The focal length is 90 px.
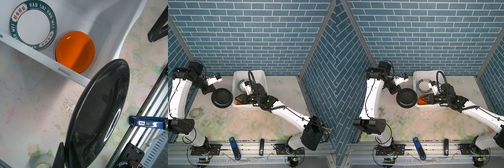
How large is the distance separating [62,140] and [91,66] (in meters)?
0.31

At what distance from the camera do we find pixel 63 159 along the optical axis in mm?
65

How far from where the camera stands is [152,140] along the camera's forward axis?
425 mm

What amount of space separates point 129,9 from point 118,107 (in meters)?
0.31

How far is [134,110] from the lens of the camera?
425mm

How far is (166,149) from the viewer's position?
431mm

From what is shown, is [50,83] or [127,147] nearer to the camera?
[50,83]

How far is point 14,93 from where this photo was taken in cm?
34.8

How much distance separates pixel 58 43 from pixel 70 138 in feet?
1.17

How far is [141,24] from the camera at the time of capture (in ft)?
1.50

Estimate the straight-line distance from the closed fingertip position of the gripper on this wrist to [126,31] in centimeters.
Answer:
29.2

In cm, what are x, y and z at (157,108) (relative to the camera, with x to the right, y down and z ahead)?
(29.1, 9.7, 44.2)

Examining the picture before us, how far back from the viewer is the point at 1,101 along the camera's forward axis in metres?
0.34

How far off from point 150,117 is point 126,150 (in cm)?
15.8

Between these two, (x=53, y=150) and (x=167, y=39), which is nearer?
(x=53, y=150)

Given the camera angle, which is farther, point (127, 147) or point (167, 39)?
point (167, 39)

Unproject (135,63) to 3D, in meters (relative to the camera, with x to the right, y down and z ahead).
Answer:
(0.205, -0.077, 0.443)

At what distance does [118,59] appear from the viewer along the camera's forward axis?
4.65 inches

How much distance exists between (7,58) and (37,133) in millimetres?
329

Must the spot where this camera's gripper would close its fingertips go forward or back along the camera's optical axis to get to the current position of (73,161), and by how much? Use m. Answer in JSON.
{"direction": "back", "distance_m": 0.025}

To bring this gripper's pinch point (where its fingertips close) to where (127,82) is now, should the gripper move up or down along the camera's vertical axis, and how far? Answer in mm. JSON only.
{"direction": "up", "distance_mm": 59}

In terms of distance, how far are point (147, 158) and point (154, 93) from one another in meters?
0.25

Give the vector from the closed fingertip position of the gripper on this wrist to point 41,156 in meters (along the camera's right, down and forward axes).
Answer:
(-0.155, 0.222, 0.258)

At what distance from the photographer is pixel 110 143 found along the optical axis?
397mm

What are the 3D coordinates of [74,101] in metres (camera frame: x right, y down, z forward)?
(-0.041, 0.071, 0.387)
